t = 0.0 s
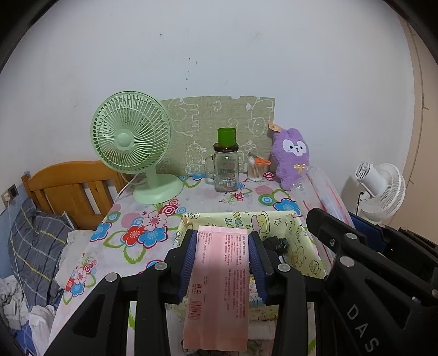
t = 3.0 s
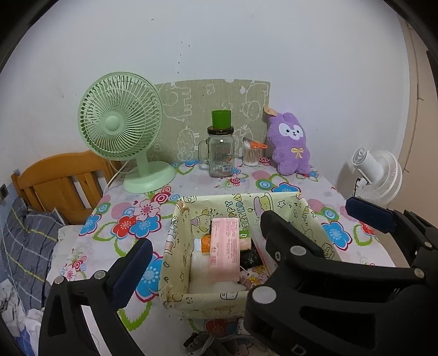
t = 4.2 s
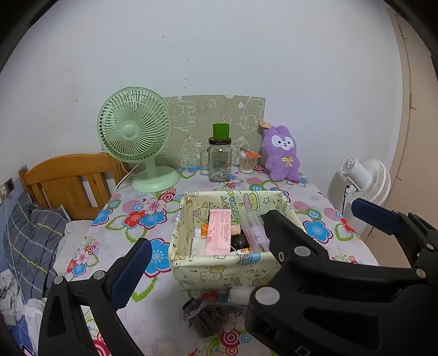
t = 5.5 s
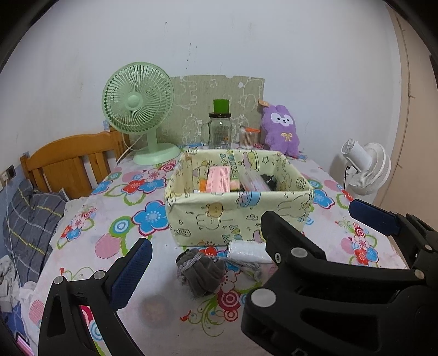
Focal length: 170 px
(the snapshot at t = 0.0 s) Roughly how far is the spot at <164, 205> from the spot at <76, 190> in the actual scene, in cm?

That's roughly 55.8 cm.

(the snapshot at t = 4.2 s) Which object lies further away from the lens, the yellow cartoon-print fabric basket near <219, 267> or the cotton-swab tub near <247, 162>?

My answer is the cotton-swab tub.

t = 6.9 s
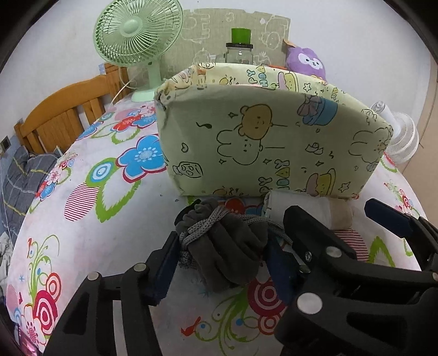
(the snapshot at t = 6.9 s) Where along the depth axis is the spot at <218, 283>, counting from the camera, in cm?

The camera is 8.9 cm from the spot at <218, 283>.

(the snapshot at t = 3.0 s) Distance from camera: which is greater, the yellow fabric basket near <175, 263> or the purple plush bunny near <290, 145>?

The farther one is the purple plush bunny.

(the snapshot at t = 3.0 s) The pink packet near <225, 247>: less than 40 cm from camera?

yep

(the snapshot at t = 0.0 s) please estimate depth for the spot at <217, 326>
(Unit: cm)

That's 7.7 cm.

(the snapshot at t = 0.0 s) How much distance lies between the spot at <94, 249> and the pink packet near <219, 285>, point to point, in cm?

Straight line: 38.2 cm.

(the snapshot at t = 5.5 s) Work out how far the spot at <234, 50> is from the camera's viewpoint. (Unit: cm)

I'd say 47.3 cm.

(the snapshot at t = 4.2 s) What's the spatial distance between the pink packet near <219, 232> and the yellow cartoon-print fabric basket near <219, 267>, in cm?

Looks like 8.4 cm.

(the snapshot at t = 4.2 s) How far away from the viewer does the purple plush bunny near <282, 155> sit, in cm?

I'd estimate 55.1 cm.

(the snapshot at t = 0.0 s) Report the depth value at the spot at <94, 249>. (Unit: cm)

The camera is 30.7 cm from the spot at <94, 249>.

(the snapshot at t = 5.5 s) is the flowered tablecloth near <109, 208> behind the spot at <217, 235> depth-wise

yep

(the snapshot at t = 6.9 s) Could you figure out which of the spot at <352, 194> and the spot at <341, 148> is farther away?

The spot at <352, 194> is the more distant one.

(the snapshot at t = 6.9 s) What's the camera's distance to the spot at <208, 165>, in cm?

About 11.5 cm from the camera.

